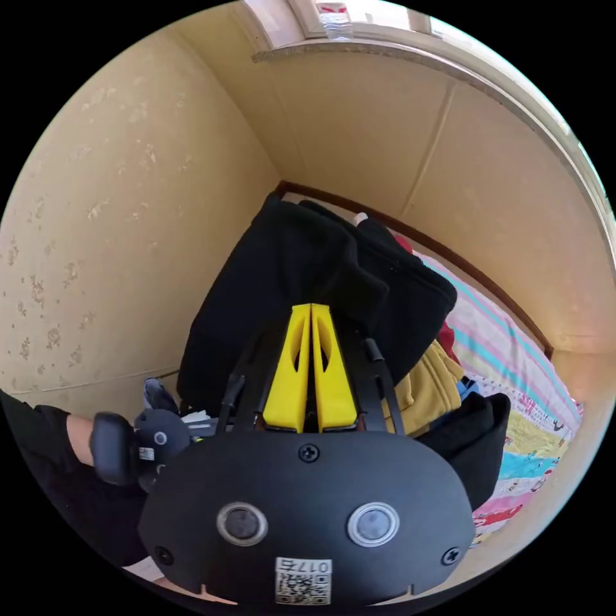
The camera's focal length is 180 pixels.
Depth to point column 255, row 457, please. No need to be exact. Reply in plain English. Its depth is about 0.04 m.
